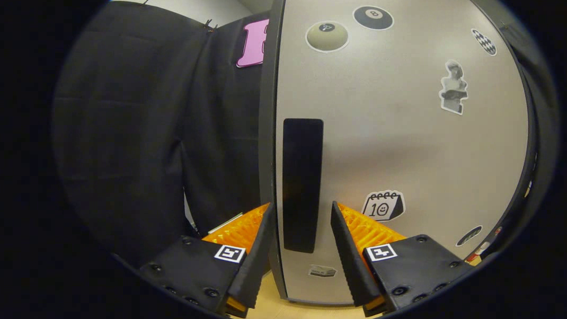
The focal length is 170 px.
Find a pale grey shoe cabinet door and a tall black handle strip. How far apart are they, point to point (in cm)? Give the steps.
Pale grey shoe cabinet door: pixel (407, 139), depth ≈ 13.2 cm
Tall black handle strip: pixel (303, 184), depth ≈ 14.6 cm
Offset in the image plane ≈ 10.0 cm
Depth offset = 14.6 − 13.2 = 1.4 cm
Distance = √(offset in the image plane² + depth offset²) = √(10.0² + 1.4²) = 10.1 cm
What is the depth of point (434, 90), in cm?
12.1
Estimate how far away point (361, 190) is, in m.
0.144
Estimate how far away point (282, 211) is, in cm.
15.2
